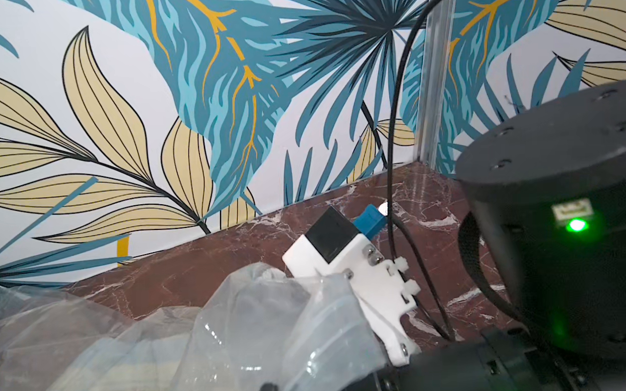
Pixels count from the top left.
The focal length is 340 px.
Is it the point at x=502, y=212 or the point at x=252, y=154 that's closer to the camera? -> The point at x=502, y=212
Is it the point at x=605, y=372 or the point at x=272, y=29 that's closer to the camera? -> The point at x=605, y=372
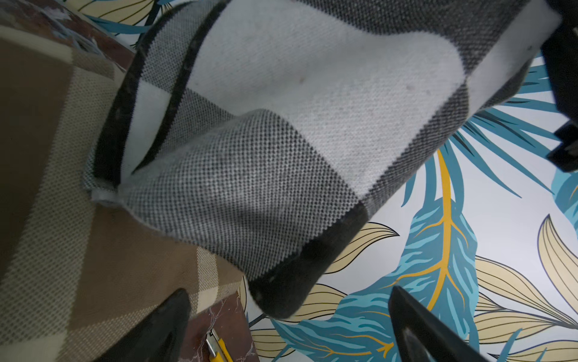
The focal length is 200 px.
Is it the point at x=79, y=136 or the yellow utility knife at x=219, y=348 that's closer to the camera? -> The point at x=79, y=136
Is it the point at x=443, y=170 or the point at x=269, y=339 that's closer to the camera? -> The point at x=443, y=170
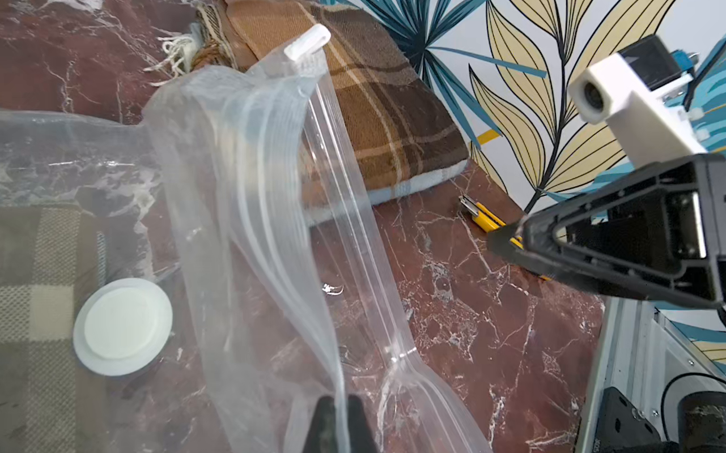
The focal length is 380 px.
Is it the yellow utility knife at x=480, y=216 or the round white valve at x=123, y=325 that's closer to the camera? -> The round white valve
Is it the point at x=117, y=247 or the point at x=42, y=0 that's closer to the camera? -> The point at x=117, y=247
